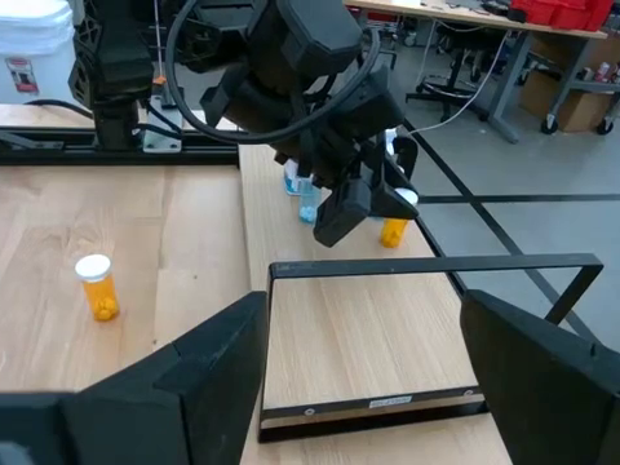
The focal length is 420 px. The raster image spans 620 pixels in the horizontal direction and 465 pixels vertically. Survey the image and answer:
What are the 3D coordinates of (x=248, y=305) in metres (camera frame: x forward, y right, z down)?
(0.094, -0.014, 0.016)

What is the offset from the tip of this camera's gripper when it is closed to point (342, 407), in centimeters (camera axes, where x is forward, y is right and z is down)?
(19.6, 1.0, 10.9)

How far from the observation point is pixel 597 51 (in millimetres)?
2857

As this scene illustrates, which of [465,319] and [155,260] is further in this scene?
[155,260]

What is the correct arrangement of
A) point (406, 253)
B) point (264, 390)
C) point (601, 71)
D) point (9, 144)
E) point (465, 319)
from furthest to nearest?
point (601, 71) → point (9, 144) → point (406, 253) → point (264, 390) → point (465, 319)

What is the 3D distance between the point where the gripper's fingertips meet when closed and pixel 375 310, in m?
0.273

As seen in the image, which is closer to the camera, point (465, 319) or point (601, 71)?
point (465, 319)

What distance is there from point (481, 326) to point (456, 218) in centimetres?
211.1

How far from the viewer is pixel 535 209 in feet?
7.363

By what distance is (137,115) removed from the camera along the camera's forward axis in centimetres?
57.3

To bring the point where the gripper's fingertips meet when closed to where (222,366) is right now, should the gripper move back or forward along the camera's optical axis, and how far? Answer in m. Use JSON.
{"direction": "back", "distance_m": 0.036}

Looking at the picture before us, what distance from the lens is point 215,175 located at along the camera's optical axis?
592mm

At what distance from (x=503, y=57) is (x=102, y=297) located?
358.6 cm

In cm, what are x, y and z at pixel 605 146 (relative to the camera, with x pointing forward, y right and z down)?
(308.1, 224.4, -65.2)

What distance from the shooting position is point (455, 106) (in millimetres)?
3238

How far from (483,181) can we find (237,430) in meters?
2.579

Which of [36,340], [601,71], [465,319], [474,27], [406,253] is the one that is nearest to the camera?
[465,319]

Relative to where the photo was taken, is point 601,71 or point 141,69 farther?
point 601,71

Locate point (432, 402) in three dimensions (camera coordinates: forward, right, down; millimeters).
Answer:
(330, 98, 136)

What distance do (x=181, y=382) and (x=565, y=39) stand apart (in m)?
3.614

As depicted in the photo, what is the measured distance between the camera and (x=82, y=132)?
0.593 metres

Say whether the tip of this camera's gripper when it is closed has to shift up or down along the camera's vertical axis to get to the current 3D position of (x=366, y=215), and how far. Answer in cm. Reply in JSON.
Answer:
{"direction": "up", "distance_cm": 3.2}

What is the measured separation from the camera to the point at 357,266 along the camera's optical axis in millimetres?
212

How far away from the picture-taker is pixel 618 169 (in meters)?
2.798

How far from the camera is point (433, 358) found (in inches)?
13.34

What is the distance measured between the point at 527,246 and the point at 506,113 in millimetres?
1835

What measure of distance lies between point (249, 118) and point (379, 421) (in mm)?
271
